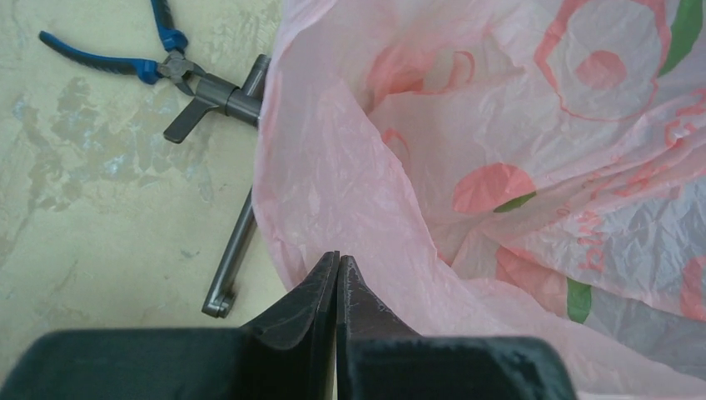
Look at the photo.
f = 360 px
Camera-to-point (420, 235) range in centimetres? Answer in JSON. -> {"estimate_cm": 19.3}
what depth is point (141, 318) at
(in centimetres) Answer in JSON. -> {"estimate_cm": 32.8}
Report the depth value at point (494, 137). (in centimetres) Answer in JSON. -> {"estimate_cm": 25.4}
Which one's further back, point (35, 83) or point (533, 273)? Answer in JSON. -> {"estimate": "point (35, 83)"}
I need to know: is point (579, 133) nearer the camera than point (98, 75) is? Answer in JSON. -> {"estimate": true}
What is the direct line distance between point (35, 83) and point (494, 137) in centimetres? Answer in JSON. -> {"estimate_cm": 41.0}
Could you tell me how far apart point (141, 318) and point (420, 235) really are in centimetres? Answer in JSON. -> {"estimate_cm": 28.6}
